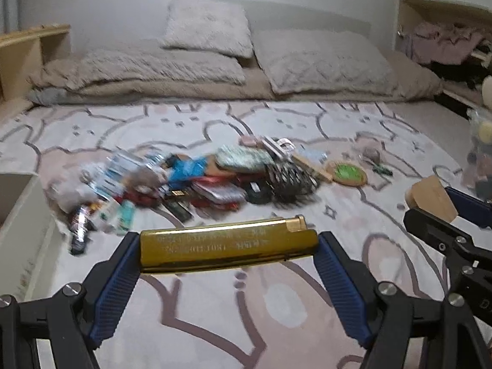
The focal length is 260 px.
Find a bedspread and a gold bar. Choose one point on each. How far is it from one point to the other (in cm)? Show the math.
Bedspread: at (251, 347), depth ≈ 22.1 cm
Gold bar: at (249, 243), depth ≈ 10.6 cm
Difference across the image ≈ 15.3 cm
Depth difference = 22.1 - 10.6 = 11.5 cm
Distance = sqrt(difference across the image^2 + depth difference^2) = sqrt(15.3^2 + 11.5^2) = 19.1 cm
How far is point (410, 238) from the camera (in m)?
0.347
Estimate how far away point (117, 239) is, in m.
0.350
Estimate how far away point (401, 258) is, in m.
0.312
